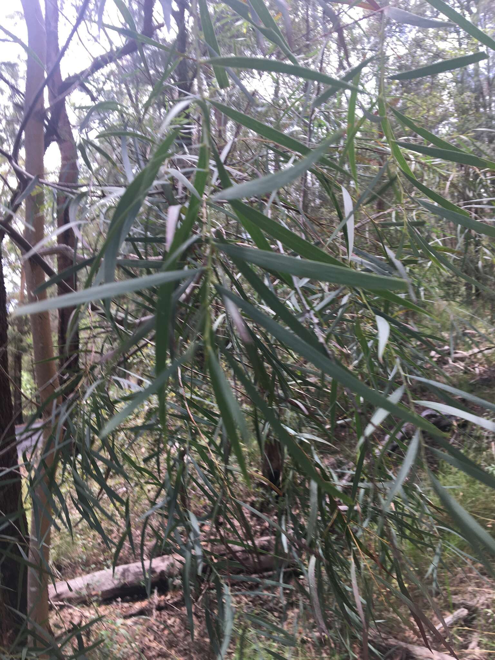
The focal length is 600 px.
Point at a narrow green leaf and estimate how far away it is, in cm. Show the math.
Position in the image: (327, 364)
Opposite edges: (216, 287), (442, 435)
Size in the image = √((442 - 216)² + (435 - 287)²) = 270 px
True size ≈ 14.0 cm
Depth = focal length · true size / size in the image = 600 · 14.0 / 270 = 31.1 cm
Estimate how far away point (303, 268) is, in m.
0.312
